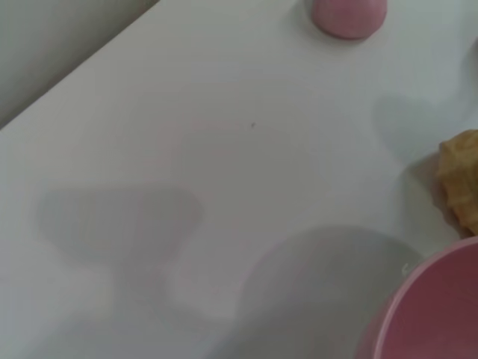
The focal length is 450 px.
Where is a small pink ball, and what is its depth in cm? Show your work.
Pixel: (349, 16)
Edges: (311, 20), (384, 20)
Span in the image = 384 − 311 = 73 px
Real span ≈ 5.9 cm
Distance from the camera = focal length × real span / span in the image = 450 × 5.9 / 73 = 36.4 cm
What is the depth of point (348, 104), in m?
0.36
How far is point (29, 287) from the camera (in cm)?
29.4
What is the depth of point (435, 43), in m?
0.39
